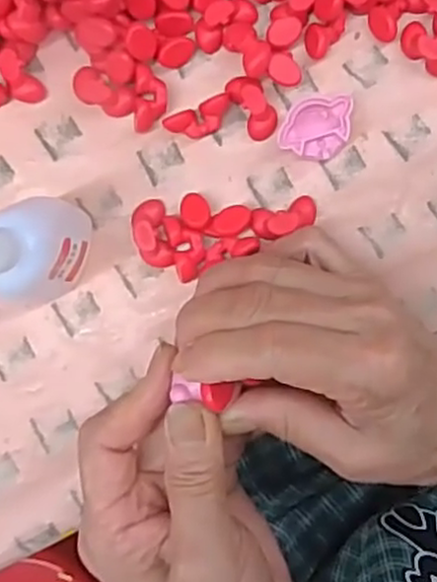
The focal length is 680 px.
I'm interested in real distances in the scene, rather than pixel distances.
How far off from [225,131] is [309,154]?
4.4 cm

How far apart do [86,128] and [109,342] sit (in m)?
0.10

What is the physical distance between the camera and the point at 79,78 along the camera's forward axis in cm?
32.6

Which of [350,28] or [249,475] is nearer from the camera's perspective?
[350,28]

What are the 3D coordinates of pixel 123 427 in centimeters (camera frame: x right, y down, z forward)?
(-3.5, 5.2, 28.6)

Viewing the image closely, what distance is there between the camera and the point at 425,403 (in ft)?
0.84

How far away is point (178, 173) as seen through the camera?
1.067 ft

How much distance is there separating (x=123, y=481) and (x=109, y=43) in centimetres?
18.7

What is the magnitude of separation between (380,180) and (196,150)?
0.290 ft

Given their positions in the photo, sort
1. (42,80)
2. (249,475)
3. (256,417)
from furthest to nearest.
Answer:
(249,475) > (42,80) > (256,417)

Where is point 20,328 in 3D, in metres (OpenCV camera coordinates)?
(-0.090, 0.016, 0.340)

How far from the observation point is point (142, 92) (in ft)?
1.04

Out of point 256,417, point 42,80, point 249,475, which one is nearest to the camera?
point 256,417

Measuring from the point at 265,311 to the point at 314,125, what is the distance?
0.325 ft

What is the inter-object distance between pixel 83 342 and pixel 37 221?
0.07 m

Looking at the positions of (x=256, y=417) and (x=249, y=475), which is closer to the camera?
(x=256, y=417)

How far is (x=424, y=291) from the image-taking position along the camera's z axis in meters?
0.31

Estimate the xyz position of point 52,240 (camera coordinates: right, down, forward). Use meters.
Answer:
(-0.065, -0.022, 0.291)

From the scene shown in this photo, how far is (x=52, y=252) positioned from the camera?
294 millimetres

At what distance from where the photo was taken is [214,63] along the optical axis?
321mm

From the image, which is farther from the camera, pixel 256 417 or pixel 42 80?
pixel 42 80

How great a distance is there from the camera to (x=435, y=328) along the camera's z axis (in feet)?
1.03

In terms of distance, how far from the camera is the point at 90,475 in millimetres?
285
